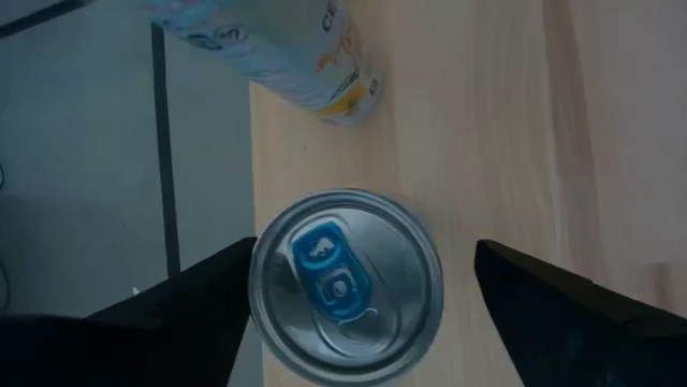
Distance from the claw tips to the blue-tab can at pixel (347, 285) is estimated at 0.8 inches.
